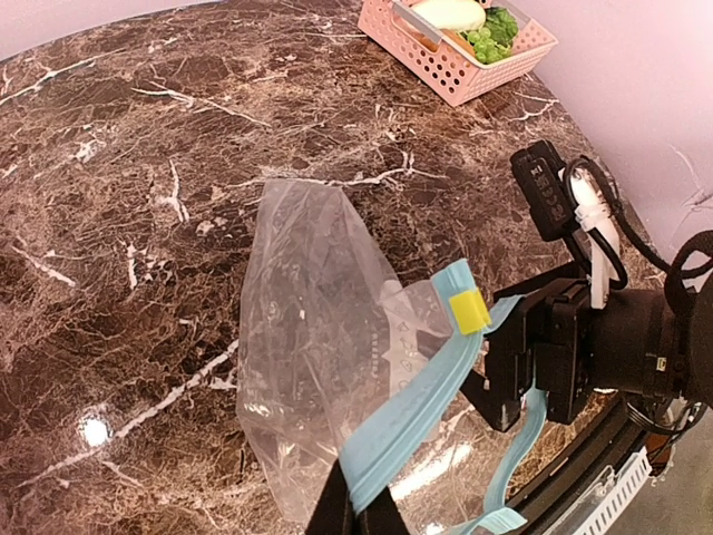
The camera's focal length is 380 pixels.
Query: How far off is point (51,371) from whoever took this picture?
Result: 22.7 centimetres
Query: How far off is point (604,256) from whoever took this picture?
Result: 16.8 centimetres
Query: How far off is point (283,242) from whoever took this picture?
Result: 32.0 centimetres
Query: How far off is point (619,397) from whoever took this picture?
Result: 34.9 centimetres
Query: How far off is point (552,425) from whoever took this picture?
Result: 31.5 centimetres
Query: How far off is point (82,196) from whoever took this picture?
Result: 28.7 centimetres
